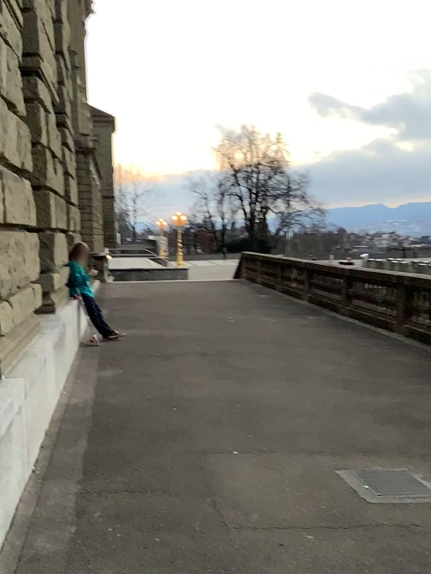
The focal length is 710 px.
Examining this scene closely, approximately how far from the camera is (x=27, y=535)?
3.88 m

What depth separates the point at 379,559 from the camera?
3773 millimetres

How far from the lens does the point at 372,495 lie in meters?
4.69

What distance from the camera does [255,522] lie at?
4.20 m

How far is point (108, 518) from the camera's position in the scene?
4.15m
